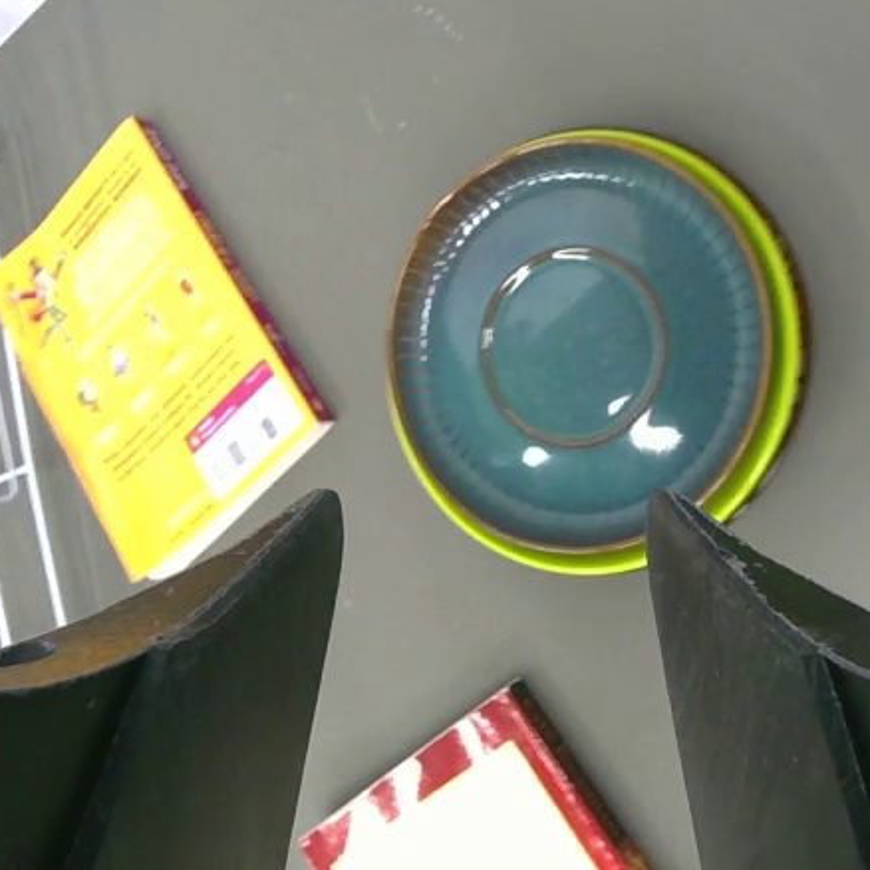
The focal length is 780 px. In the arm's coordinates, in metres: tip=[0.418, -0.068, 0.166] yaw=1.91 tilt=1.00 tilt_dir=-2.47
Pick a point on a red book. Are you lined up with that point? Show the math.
Red book: pixel (493, 795)
Where the gripper would land if lowered straight down: (667, 475)
Gap right in the image ~ -0.071 m
Gap up in the image ~ -0.127 m
Image right, in the arm's axes = (cos(yaw), sin(yaw)) = (cos(1.91), sin(1.91)) = (-0.333, 0.943)
Image up, in the arm's axes = (-sin(yaw), cos(yaw)) = (-0.943, -0.333)
Move = gap right * image right + gap up * image up = -0.071 * (-0.333, 0.943) + (-0.127) * (-0.943, -0.333) = (0.143, -0.025) m
Target = tip + move = (0.418, -0.068) + (0.143, -0.025) = (0.561, -0.093) m
Length of the move = sqrt(0.143**2 + (-0.025)**2) = 0.145 m
Lined up (within 0.02 m)? 0.145 >= 0.02, so no
